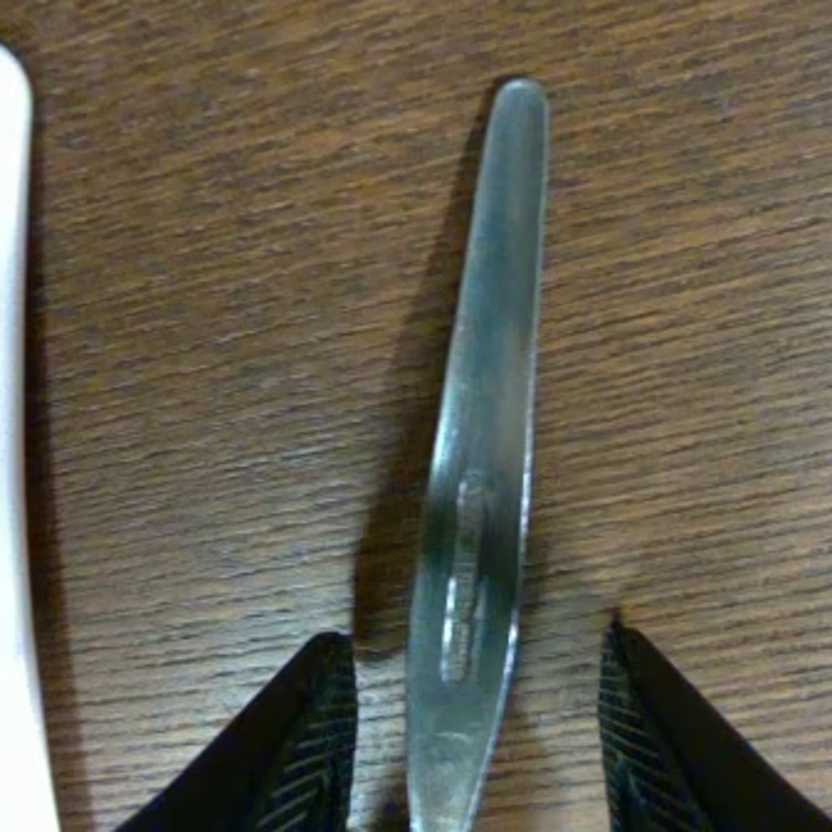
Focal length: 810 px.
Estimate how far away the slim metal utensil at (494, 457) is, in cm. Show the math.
Real span ≈ 1.1 cm
Edges: (434, 452), (530, 460)
Span in the image = √((530 - 434)² + (460 - 452)²) = 96 px
Distance from the camera = focal length · real span / span in the image = 810 · 1.1 / 96 = 9.3 cm
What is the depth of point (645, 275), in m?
0.084
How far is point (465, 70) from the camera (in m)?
0.080
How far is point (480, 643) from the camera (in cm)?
9.3
